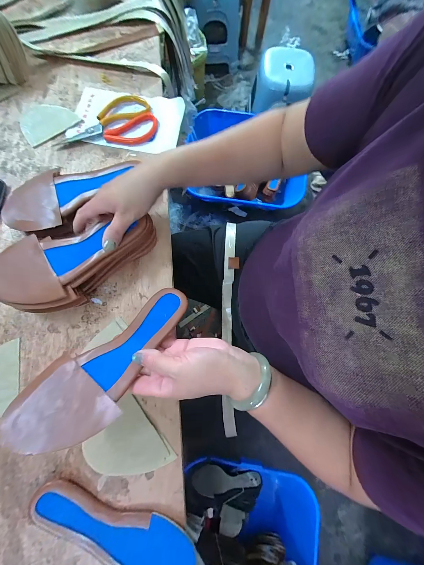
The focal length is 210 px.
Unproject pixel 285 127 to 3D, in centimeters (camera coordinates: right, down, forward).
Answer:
(10.7, -22.6, 30.2)

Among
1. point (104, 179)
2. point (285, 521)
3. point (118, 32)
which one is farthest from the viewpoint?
point (285, 521)

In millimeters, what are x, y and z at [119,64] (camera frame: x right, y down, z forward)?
(-192, -455, 434)

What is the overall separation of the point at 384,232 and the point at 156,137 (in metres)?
0.416

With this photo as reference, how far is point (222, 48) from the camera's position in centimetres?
126.4

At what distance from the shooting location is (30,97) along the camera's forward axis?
41.5 cm

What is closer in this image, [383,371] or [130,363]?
[383,371]

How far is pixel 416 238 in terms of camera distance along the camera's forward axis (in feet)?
0.481

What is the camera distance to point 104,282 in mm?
338

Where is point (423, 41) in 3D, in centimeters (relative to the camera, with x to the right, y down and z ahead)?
(14.5, -16.5, 14.2)

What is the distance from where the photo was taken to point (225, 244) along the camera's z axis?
50.5cm

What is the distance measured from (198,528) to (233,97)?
80.62 inches

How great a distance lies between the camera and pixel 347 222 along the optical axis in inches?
6.88

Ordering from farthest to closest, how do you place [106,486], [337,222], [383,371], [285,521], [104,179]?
1. [285,521]
2. [104,179]
3. [106,486]
4. [337,222]
5. [383,371]

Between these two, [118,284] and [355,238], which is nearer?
[355,238]

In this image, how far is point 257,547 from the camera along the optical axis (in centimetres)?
75.8

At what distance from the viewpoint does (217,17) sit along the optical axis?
1117 millimetres

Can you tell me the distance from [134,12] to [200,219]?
2.351 feet

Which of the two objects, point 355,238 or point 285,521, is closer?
point 355,238

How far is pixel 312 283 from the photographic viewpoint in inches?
7.85

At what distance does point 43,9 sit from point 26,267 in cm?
62.8

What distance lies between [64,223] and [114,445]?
0.346 meters
